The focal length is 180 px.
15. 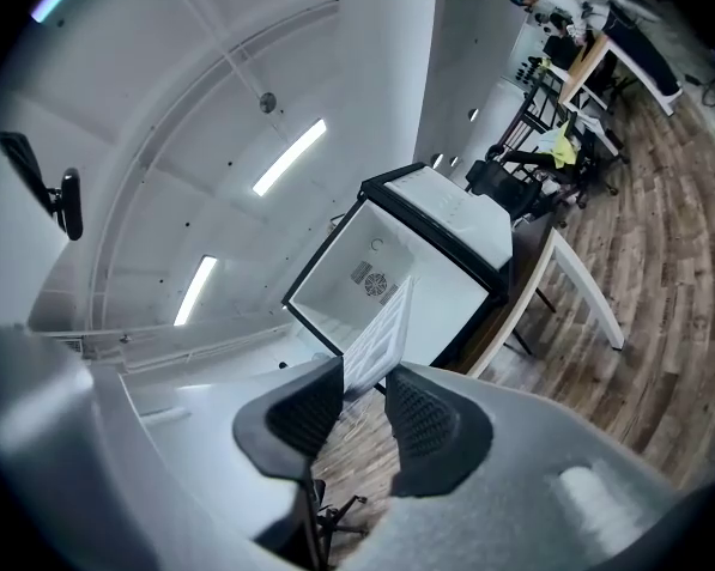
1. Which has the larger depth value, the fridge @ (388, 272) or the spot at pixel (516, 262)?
the fridge @ (388, 272)
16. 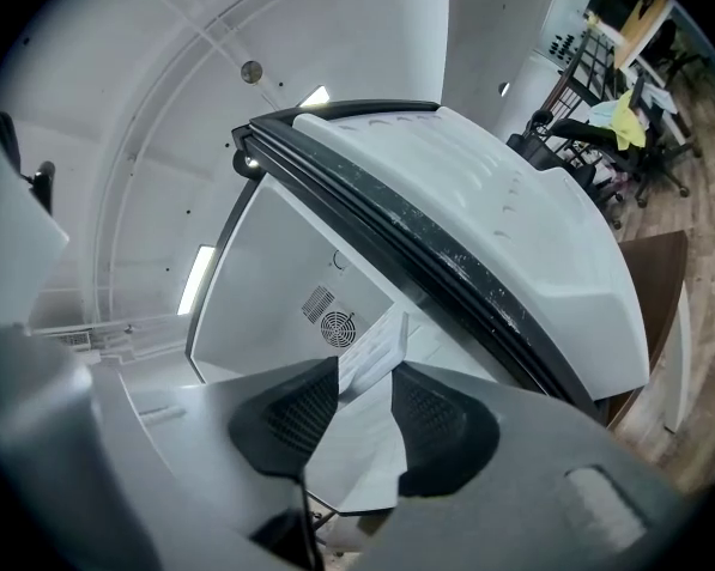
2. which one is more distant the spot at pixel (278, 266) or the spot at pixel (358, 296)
the spot at pixel (358, 296)
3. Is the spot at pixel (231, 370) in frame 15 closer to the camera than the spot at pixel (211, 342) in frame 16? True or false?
false
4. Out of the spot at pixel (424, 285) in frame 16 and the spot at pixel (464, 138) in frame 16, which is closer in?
the spot at pixel (424, 285) in frame 16
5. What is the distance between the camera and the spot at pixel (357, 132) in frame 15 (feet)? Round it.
approximately 8 feet
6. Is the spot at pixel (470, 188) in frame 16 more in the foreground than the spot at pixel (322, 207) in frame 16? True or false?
false
